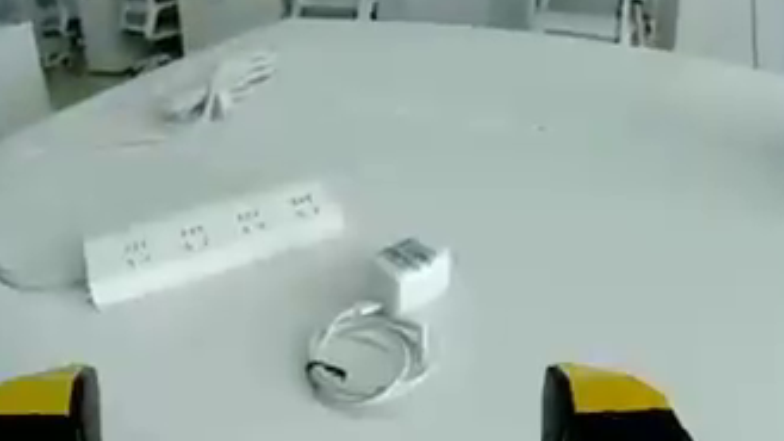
[INFO] object width the white power strip @ (213, 239) (cm): 5
